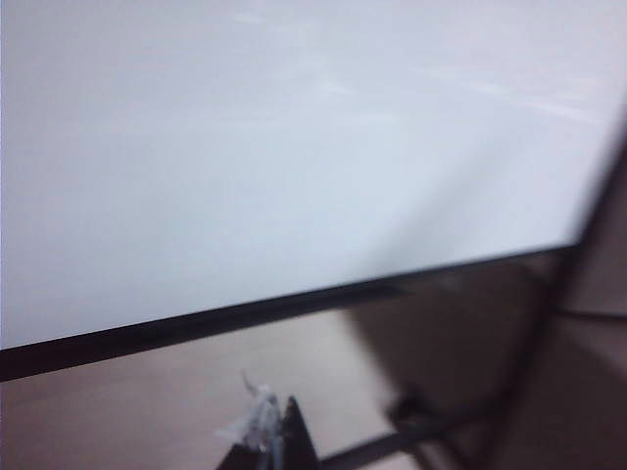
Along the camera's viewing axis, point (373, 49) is 0.41 m out.
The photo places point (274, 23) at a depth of 0.36 m.
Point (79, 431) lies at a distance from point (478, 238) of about 1.14 m.
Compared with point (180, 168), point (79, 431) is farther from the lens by 0.78 m.
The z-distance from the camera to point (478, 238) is 0.59 m.
